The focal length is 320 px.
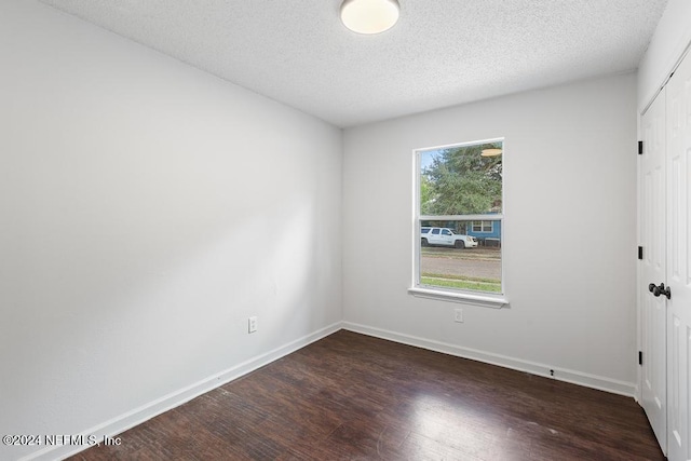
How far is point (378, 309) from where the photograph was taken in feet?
12.2

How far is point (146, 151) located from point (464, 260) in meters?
2.94

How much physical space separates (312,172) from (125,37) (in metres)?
1.94

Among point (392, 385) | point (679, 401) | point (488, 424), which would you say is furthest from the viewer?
point (392, 385)

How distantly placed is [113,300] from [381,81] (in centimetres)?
254

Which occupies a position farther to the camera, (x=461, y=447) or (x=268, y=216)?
(x=268, y=216)

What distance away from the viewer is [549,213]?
9.04ft

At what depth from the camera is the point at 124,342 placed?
206cm

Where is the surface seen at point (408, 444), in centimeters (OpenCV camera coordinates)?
(38, 128, 190)

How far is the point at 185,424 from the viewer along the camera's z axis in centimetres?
209

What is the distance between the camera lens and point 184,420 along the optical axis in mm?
2133

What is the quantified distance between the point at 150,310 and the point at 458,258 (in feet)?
9.09

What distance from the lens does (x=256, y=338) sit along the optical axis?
115 inches

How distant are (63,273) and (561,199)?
3.59 m

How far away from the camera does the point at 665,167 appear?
177cm

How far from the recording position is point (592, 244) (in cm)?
257

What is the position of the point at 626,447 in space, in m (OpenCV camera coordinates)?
(1.64, 1.26, 1.85)

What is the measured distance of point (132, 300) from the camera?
2.10 metres

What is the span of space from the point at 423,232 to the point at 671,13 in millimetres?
2358

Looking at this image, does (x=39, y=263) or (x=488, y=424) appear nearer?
(x=39, y=263)

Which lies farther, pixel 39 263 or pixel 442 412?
pixel 442 412

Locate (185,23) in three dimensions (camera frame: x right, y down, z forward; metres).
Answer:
(-0.97, -1.26, 1.93)

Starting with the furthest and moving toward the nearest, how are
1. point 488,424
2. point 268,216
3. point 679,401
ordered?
point 268,216, point 488,424, point 679,401
